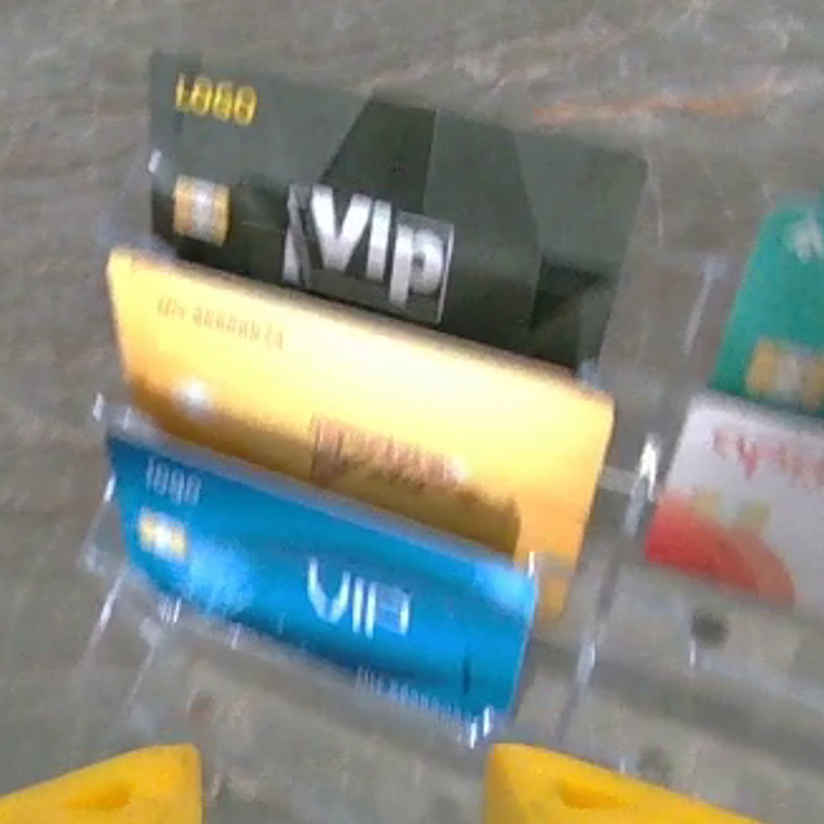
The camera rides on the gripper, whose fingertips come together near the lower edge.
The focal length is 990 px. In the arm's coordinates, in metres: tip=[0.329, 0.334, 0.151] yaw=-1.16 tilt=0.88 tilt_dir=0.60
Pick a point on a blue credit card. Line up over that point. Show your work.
Blue credit card: pixel (391, 600)
Where the gripper would land: (479, 819)
Gap right in the picture ≈ -0.009 m
Gap up in the picture ≈ 0.037 m
Picture right, in the arm's axes = (cos(yaw), sin(yaw)) = (cos(-1.16), sin(-1.16)) = (0.399, -0.917)
Picture up, in the arm's axes = (-sin(yaw), cos(yaw)) = (0.917, 0.399)
Move = gap right × picture right + gap up × picture up = -0.009 × (0.399, -0.917) + 0.037 × (0.917, 0.399) = (0.030, 0.023) m
Goal = tip + move = (0.329, 0.334) + (0.030, 0.023) = (0.359, 0.357) m
Distance to move = √(0.030² + 0.023²) = 0.038 m
Lined up already (within 0.02 m)? 0.038 ≥ 0.02, so no
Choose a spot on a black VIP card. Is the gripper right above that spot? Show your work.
Black VIP card: pixel (437, 217)
Where the gripper would land: (479, 819)
Gap right in the picture ≈ 0.007 m (measured parallel to the ground, though from here the point appears left of the landing spot)
Gap up in the picture ≈ 0.089 m
Picture right, in the arm's axes = (cos(yaw), sin(yaw)) = (cos(-1.16), sin(-1.16)) = (0.399, -0.917)
Picture up, in the arm's axes = (-sin(yaw), cos(yaw)) = (0.917, 0.399)
Move = gap right × picture right + gap up × picture up = 0.007 × (0.399, -0.917) + 0.089 × (0.917, 0.399) = (0.084, 0.029) m
Goal = tip + move = (0.329, 0.334) + (0.084, 0.029) = (0.413, 0.363) m
Distance to move = √(0.084² + 0.029²) = 0.089 m
Lined up (within 0.02 m)? 0.089 ≥ 0.02, so no
